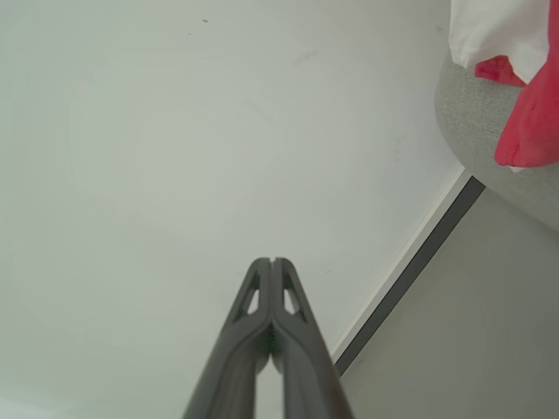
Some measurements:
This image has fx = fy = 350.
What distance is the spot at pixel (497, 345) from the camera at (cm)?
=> 54.5 centimetres.
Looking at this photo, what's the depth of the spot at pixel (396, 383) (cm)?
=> 70.9 centimetres.
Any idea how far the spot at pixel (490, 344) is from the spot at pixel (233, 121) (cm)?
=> 57.4 centimetres.
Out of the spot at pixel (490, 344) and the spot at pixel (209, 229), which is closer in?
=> The spot at pixel (490, 344).
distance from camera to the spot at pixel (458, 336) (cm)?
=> 61.9 centimetres.
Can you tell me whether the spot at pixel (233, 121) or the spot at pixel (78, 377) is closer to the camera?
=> The spot at pixel (233, 121).
